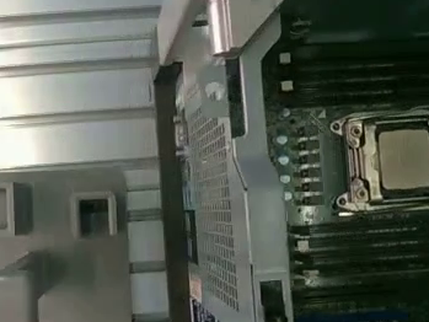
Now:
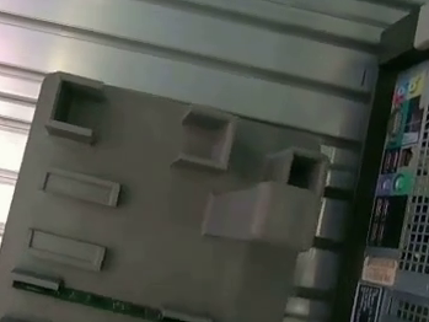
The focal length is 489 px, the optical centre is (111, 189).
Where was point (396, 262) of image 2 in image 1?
[200, 279]
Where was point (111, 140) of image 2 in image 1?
out of view
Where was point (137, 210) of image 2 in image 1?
out of view
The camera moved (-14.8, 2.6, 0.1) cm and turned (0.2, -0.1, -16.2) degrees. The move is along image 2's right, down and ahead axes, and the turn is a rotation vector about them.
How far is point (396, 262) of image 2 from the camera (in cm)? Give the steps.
Same point in image 1: (200, 279)
Lens distortion: small
Without the rotation = (200, 279) rotated by (-0.2, 0.1, 16.2) degrees = (172, 302)
Shift in x = 172 - 396 = -224 px
Pixels from centre = 172 - 111 = 61 px
Depth = (focal length * move right - pixels from centre * move ahead) / shift = (489 * (-14.8) - 61 * 0.1) / (-224) = (-7237.2 - 6.1) / (-224) = -7243.3 / (-224) = 32.3 cm
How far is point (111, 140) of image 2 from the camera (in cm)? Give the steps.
Same point in image 1: out of view, so can't triangulate
Depth ≈ 36.3 cm
